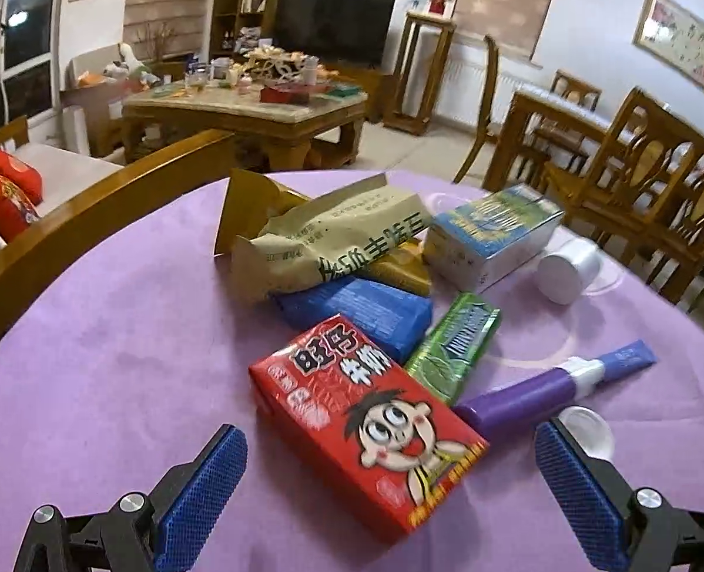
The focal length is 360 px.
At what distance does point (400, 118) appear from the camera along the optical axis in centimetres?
289.7

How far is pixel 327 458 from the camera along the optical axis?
10.9 centimetres

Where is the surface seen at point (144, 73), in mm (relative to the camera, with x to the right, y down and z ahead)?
(-1722, -1772, 2240)

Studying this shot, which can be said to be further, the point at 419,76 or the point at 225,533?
the point at 419,76

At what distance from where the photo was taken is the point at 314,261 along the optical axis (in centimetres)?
17.4

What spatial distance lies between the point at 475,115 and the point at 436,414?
336.2 centimetres

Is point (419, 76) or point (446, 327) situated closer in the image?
point (446, 327)

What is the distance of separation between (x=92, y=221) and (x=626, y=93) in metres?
3.589

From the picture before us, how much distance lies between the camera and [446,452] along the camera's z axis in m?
0.111

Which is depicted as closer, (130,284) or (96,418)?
(96,418)

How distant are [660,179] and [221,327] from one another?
1.574 m

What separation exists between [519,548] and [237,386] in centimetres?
14.3

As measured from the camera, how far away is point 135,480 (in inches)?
4.52

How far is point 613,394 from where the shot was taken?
172 mm

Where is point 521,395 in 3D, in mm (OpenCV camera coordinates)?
(77, 49, 148)

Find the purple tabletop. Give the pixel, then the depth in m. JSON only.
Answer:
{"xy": [105, 356], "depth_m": 0.154}

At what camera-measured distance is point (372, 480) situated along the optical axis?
10.2 cm

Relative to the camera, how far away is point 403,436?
0.114 meters

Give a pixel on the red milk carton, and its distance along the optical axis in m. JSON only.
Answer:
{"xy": [366, 424], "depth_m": 0.116}
